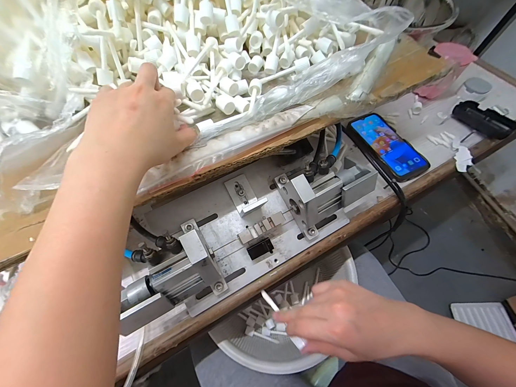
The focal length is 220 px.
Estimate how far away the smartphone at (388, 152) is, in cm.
45.1
